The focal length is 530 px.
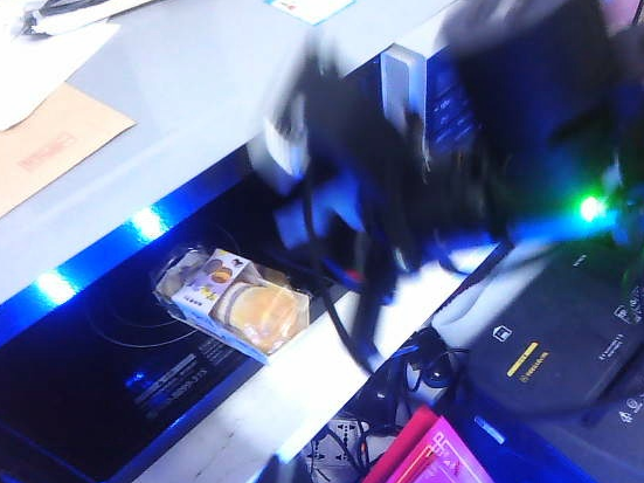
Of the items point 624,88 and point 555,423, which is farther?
point 555,423

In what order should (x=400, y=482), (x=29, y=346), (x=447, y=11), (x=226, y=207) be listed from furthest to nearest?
(x=400, y=482)
(x=226, y=207)
(x=29, y=346)
(x=447, y=11)

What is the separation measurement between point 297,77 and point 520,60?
0.10m

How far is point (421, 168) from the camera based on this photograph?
10.66 inches

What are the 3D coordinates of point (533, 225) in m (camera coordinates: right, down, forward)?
(0.094, -0.007, 0.234)

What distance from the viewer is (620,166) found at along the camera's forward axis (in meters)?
0.21

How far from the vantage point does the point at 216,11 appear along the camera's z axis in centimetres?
43.8

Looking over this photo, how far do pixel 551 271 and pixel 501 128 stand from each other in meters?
0.68

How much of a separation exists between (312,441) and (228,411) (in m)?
0.42

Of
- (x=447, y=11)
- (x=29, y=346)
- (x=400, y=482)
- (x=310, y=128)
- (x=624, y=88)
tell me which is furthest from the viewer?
(x=400, y=482)

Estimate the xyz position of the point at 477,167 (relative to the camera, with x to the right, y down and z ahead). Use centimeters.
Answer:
(7.3, -3.5, 24.9)

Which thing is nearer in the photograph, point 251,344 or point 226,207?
point 251,344

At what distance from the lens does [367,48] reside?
1.243ft

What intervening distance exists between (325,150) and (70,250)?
5.85 inches

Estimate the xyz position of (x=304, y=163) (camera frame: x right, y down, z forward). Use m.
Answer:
(-0.009, -0.039, 0.262)

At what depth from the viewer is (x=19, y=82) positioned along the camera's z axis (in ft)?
1.30

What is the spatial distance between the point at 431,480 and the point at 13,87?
652 millimetres

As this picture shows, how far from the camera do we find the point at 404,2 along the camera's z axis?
412 mm

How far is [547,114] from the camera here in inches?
7.58

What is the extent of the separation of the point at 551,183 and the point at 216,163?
0.19 m

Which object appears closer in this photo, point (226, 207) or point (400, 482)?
point (226, 207)

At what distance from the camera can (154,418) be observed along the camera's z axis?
17.85 inches

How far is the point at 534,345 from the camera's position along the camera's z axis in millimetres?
747
